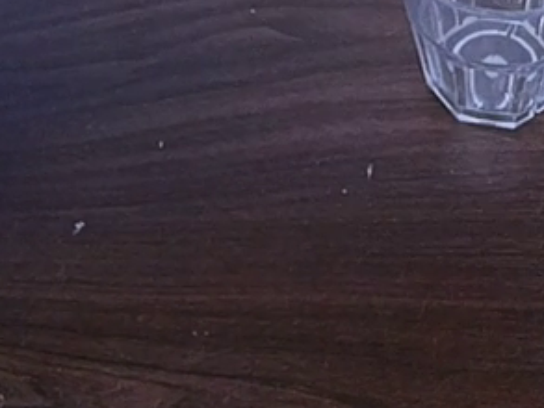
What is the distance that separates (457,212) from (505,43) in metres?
0.079

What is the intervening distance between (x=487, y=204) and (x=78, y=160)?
20.7 cm

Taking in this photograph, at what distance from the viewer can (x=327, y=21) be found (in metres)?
0.321

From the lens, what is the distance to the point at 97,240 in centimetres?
30.2

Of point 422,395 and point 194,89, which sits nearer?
point 422,395

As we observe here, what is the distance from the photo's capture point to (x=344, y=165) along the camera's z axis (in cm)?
28.5

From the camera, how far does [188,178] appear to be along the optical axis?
11.93 inches

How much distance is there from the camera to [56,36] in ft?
1.220

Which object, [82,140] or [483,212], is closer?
[483,212]

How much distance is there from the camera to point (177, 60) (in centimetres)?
33.6

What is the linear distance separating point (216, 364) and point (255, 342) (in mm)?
19

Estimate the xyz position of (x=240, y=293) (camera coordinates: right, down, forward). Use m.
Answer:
(-0.014, 0.039, 0.272)

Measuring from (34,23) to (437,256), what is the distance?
29.5 centimetres

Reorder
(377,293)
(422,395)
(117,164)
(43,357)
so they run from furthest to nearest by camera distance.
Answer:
(117,164) > (43,357) > (377,293) > (422,395)

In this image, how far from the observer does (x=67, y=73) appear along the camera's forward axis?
0.356 metres

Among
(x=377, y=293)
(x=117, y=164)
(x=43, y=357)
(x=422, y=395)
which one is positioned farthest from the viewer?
(x=117, y=164)

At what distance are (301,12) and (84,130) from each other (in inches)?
5.28

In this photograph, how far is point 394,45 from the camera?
1.000ft

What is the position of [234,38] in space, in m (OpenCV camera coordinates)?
(-0.019, -0.089, 0.331)

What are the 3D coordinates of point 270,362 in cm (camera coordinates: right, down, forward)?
(-0.1, 6.6, 25.6)

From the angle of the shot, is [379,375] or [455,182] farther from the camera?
[455,182]

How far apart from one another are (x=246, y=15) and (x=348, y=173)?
115mm

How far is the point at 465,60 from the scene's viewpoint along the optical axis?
23.5 centimetres
